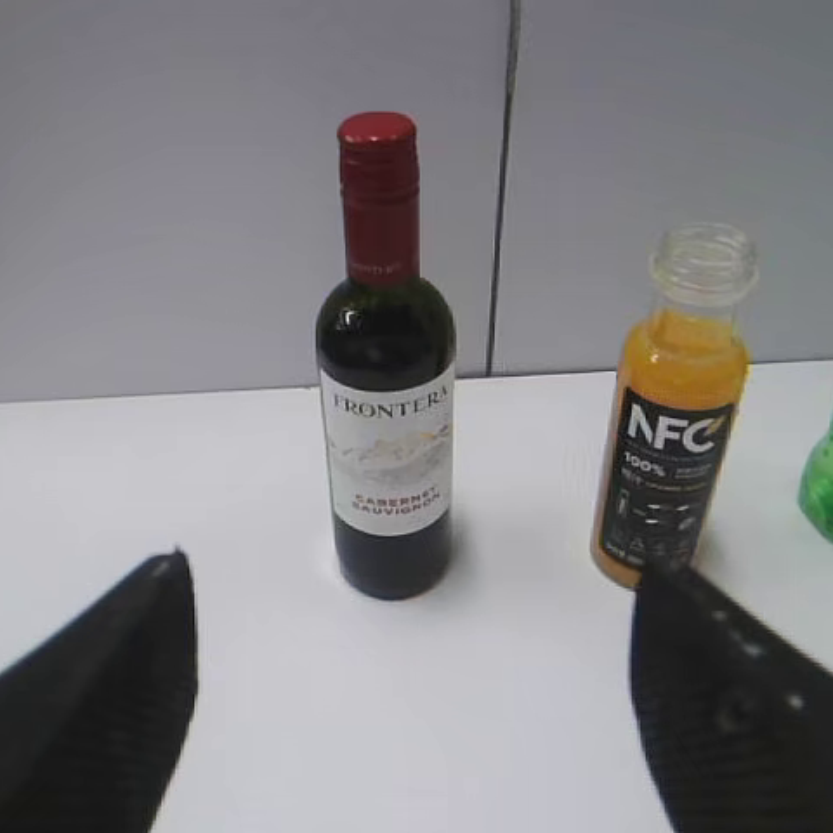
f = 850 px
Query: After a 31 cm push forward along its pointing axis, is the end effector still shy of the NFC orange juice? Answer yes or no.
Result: No
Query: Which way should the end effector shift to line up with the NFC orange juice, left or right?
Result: I'd say right.
